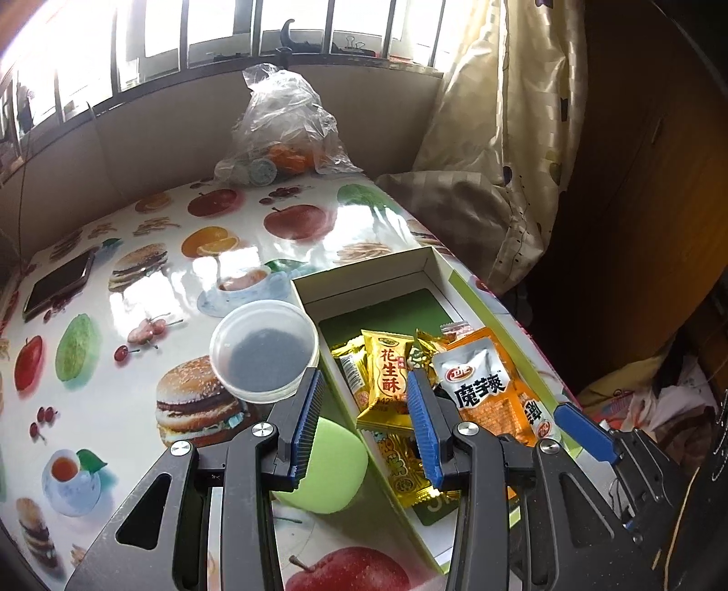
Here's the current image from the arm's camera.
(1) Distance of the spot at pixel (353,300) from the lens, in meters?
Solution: ~0.261 meters
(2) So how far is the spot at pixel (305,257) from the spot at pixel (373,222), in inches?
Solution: ~4.4 inches
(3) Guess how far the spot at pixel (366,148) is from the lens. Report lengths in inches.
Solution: ~22.8 inches
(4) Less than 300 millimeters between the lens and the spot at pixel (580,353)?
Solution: no
